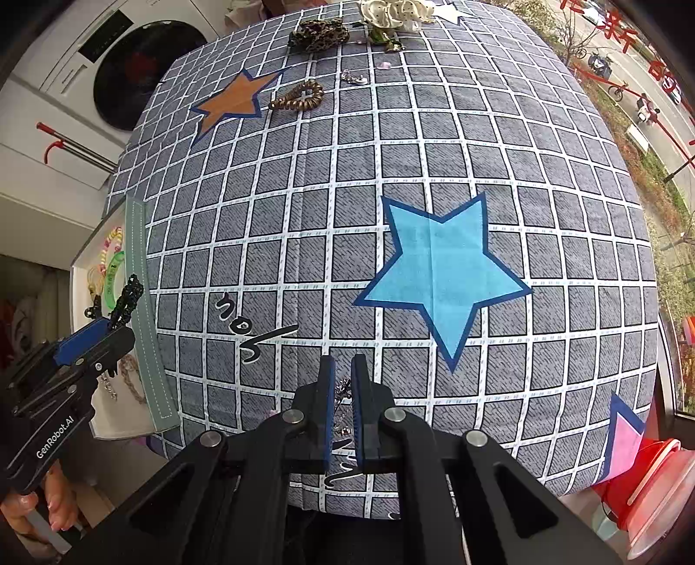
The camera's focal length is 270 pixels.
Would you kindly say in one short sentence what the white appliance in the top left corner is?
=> It is a front-loading washing machine.
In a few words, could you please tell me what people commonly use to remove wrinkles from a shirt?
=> A clothes iron
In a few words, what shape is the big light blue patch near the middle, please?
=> A five-pointed star
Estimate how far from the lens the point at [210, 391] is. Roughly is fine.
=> The depth of the point at [210, 391] is 219 millimeters.
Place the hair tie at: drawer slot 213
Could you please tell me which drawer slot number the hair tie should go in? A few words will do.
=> Drawer slot 213
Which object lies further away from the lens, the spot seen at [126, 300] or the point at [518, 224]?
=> Between the spot seen at [126, 300] and the point at [518, 224], the one lying at greater depth is the point at [518, 224].
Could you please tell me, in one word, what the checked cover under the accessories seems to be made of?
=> Fabric
